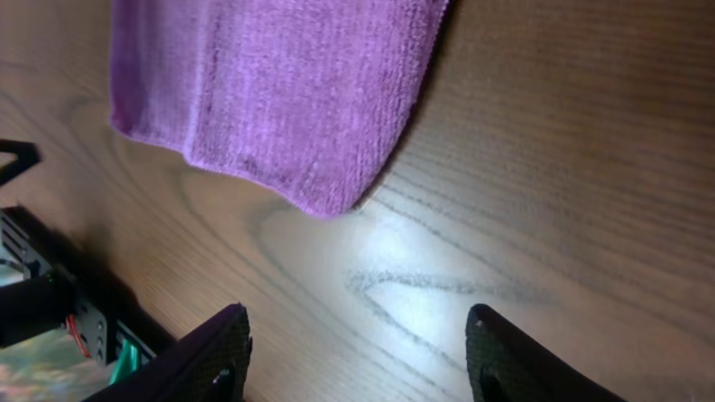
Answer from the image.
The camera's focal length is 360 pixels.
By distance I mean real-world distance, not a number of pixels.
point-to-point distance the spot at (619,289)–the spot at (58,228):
574 mm.
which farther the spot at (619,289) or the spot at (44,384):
The spot at (44,384).
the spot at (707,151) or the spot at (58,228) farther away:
The spot at (58,228).
